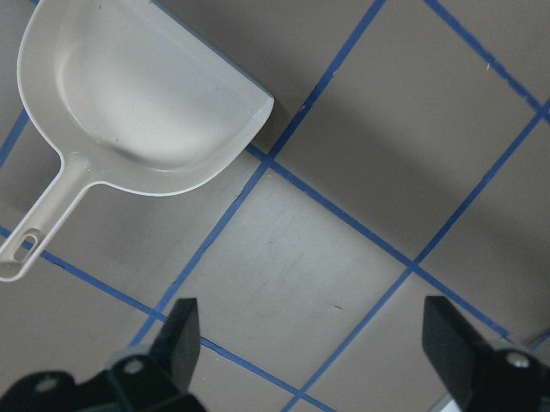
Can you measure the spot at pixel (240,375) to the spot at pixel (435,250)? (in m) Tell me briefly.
Roughly 0.308 m in a straight line.
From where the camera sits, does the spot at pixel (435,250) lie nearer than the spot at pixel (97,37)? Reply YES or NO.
NO
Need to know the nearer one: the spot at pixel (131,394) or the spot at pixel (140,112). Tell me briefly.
The spot at pixel (131,394), by the look of it.
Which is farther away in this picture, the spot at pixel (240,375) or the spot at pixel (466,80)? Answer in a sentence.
That would be the spot at pixel (240,375).
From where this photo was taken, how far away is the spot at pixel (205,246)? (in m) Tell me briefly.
Around 0.484 m.
